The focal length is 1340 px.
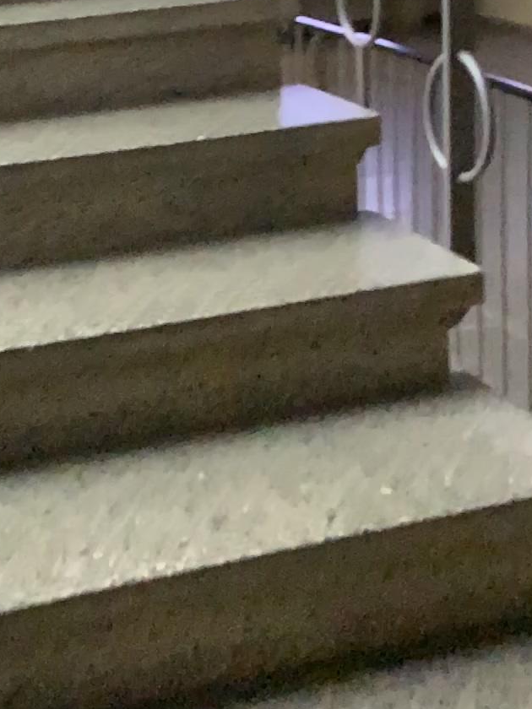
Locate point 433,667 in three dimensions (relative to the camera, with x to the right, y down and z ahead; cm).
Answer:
(18, 34, 153)

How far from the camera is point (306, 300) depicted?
170 centimetres

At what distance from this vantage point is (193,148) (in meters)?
1.91

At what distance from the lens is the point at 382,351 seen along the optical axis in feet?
5.80

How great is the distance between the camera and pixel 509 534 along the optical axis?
155 cm

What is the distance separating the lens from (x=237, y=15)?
2.19 m

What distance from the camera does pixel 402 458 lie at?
1.64 metres

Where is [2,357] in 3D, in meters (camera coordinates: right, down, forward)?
(-0.31, 0.00, 1.59)

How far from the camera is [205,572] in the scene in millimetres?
1420

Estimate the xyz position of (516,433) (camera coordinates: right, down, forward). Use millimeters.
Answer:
(305, 94, 1701)

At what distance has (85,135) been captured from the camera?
6.32ft

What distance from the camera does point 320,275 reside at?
178 centimetres
